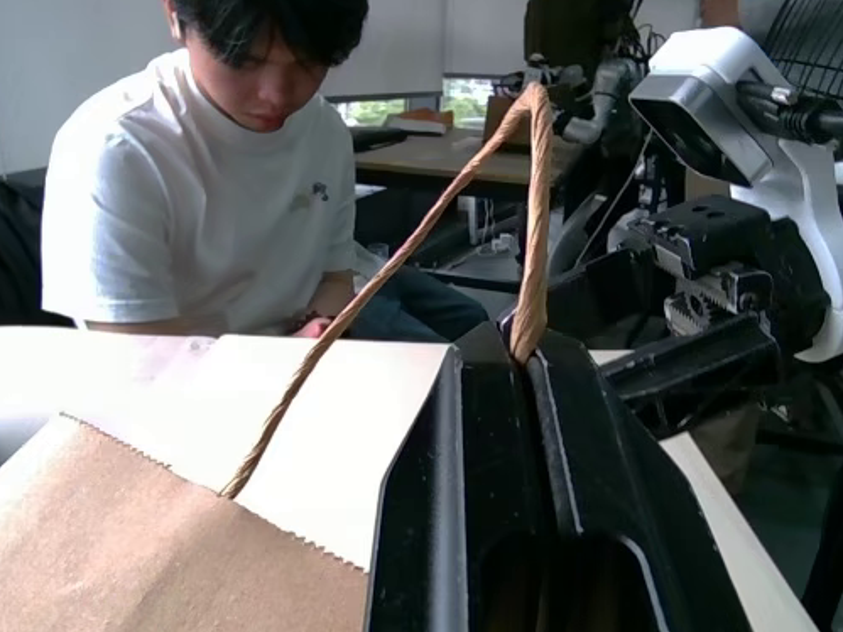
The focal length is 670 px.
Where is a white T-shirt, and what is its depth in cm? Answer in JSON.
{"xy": [210, 208], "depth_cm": 83.3}
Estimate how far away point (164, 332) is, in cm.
78.3
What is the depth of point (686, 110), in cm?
20.0
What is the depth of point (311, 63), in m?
0.69
